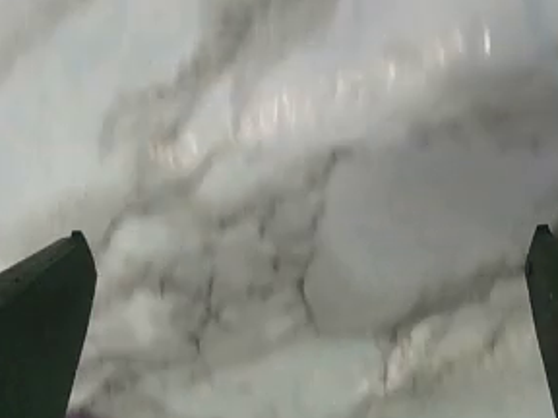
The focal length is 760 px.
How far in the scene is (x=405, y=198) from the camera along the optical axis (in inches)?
7.95

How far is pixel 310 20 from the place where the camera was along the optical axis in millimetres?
202

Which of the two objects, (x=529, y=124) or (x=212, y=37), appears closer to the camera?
(x=529, y=124)

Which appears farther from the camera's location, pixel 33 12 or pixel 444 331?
pixel 33 12

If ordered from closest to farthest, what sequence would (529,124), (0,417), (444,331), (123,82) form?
(0,417)
(529,124)
(444,331)
(123,82)

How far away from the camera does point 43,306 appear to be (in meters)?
0.132

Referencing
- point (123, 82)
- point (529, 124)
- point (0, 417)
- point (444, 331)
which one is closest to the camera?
point (0, 417)

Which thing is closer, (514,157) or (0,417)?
(0,417)

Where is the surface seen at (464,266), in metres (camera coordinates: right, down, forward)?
(0.049, 0.015, 0.199)

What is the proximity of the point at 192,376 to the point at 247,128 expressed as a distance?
8.2 centimetres

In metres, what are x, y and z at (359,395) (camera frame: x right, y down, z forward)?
(0.023, 0.053, 0.221)

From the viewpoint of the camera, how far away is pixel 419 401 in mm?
214

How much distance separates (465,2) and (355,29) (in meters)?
0.030

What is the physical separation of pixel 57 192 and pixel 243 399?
88 millimetres

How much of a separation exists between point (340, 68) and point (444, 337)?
3.07 inches

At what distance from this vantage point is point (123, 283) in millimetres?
247

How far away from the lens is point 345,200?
20.9 centimetres

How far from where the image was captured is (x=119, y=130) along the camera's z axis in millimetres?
235

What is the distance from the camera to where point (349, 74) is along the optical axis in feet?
0.657

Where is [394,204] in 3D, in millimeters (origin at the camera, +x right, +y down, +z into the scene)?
(31, -1, 203)

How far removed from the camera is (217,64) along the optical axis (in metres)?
0.216

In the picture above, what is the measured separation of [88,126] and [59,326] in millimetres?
112

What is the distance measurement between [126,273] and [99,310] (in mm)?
18
